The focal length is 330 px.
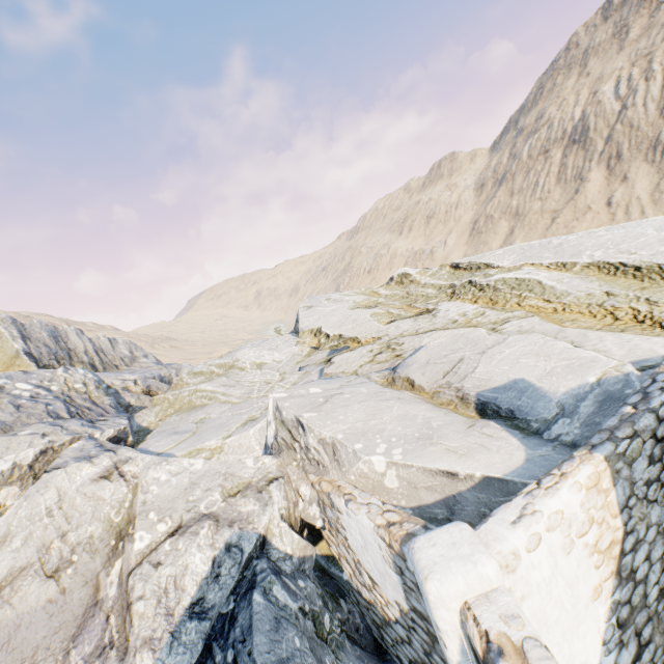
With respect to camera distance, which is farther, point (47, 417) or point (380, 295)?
point (380, 295)

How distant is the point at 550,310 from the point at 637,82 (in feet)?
177

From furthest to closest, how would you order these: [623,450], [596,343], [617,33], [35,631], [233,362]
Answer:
[617,33] → [233,362] → [596,343] → [35,631] → [623,450]

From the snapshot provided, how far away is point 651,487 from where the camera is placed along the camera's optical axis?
4523 millimetres

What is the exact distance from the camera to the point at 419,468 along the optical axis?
208 inches

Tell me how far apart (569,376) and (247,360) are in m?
11.6

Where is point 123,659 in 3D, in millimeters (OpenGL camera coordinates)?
(-2793, -4394, -4457)

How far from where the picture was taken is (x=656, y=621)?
430 centimetres

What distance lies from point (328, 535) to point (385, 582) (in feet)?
6.43

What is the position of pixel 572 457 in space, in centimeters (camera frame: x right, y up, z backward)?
(314, -163, -434)

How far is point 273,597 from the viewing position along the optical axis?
4.75 meters

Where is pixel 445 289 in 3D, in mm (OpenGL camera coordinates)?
(4700, 1738, -13734)

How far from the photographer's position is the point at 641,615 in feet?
13.7

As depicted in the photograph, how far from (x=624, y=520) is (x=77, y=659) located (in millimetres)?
7827

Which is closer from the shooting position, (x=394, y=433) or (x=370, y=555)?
(x=370, y=555)

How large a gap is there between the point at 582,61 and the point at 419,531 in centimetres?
8645

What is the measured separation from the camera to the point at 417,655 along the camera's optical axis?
4605mm

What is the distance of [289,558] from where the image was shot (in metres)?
5.51

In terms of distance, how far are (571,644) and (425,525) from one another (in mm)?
1845

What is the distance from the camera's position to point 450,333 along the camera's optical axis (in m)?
10.7

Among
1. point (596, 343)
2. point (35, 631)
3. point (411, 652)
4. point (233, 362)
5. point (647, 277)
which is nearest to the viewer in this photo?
point (411, 652)

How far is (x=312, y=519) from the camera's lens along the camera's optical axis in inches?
250

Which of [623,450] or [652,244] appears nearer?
[623,450]
